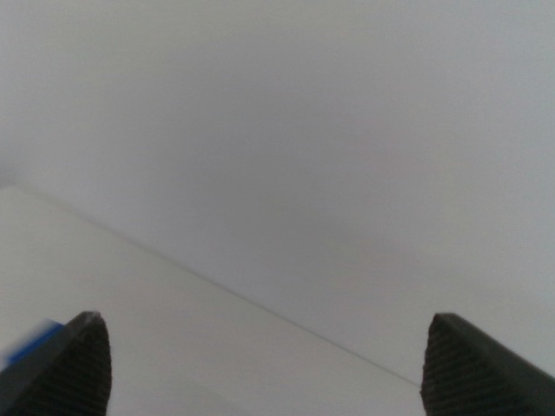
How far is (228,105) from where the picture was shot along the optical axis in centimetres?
62.9

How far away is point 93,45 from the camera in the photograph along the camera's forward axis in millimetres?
692

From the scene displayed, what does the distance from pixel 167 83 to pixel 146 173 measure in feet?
0.445

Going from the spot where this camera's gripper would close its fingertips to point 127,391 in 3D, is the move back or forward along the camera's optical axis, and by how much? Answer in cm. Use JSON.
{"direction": "forward", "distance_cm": 40.5}

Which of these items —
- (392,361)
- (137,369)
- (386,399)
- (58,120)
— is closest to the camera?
(137,369)

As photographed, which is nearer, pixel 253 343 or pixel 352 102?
pixel 352 102

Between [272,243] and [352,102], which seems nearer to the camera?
[352,102]

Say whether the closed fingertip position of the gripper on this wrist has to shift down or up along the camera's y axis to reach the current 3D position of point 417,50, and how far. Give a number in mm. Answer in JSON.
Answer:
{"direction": "up", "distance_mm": 184}

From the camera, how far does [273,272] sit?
681mm

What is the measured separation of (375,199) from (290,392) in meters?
0.231

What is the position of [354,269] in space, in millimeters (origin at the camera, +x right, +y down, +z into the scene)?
(91, 73, 628)

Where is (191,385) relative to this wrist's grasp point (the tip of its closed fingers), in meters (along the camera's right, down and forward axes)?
(-0.090, 0.156, 0.431)

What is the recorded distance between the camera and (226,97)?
24.67 inches

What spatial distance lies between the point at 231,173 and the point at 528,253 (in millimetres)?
341

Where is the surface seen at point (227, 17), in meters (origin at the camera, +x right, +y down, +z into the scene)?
(-0.057, -0.216, 0.593)

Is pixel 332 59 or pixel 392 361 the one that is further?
pixel 392 361

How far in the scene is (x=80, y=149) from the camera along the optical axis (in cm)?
76.7

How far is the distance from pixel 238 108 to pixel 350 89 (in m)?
0.139

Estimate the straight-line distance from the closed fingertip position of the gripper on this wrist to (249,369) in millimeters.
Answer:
493

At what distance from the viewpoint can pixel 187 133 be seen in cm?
66.8

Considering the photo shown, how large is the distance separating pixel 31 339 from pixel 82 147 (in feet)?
1.039

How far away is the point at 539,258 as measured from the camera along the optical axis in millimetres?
543

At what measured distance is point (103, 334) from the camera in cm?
11.0

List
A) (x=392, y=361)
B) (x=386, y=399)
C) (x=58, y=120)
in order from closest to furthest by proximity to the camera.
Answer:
(x=386, y=399) → (x=392, y=361) → (x=58, y=120)

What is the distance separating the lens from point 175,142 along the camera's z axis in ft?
2.240

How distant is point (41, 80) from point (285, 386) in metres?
0.555

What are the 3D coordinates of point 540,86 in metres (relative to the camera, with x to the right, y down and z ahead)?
(0.235, -0.109, 0.488)
